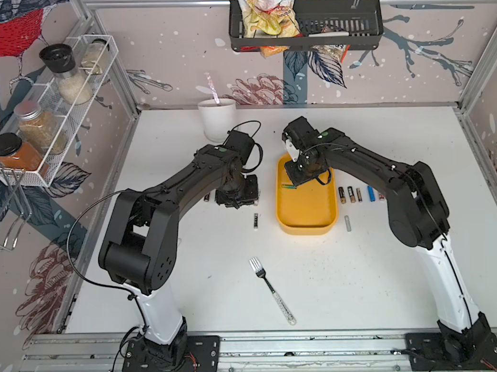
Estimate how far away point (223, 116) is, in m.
1.050
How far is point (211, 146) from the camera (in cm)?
71.7
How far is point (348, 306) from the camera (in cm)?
82.1
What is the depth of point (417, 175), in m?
0.628
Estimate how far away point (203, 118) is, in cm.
106.6
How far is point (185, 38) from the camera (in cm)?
109.2
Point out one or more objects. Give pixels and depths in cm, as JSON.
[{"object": "small clear spice jar", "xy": [96, 51], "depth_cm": 88.4}, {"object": "clear acrylic spice rack", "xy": [71, 75], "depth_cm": 77.1}, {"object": "silver metal fork", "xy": [258, 269], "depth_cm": 86.8}]
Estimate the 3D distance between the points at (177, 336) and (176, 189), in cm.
31.5
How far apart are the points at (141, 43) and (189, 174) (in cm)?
68.4
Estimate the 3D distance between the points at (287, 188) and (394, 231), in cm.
43.1
